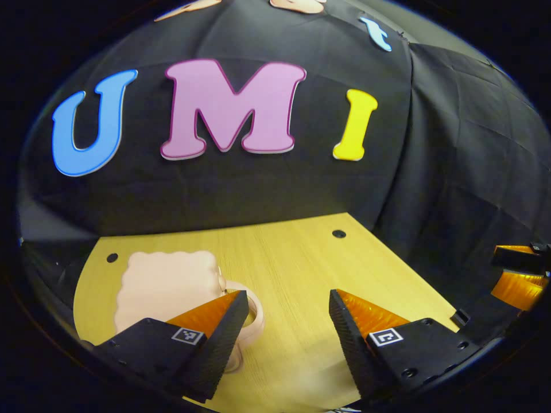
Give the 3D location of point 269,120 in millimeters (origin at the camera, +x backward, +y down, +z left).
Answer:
(-362, -214, 17)

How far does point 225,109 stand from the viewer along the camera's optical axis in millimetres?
319

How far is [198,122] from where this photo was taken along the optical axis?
1.047ft

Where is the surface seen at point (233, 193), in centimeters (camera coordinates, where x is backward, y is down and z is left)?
(-46.9, -3.8, 10.9)

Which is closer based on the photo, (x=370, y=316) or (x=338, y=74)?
(x=370, y=316)

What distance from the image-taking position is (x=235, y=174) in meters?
0.431

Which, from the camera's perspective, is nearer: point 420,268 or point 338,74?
point 338,74

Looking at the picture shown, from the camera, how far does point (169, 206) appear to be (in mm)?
430

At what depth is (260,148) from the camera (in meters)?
0.400

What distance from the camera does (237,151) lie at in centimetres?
39.1

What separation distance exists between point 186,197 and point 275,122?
29.9 centimetres

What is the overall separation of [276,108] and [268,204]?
291mm

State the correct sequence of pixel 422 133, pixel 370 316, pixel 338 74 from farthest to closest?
pixel 422 133 > pixel 338 74 > pixel 370 316

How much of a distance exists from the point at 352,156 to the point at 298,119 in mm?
206

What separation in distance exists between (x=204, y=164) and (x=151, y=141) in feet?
0.471

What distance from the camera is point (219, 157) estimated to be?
1.275 feet

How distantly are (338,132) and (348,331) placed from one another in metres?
0.477

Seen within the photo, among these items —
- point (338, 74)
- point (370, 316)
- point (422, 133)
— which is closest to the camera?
point (370, 316)

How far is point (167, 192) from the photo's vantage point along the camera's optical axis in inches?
15.87

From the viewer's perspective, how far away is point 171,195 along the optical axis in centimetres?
41.3

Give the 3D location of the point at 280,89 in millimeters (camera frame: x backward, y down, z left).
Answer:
(-318, -285, -5)

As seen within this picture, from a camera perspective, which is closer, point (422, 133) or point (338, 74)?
point (338, 74)

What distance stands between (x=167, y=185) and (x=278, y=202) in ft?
0.997
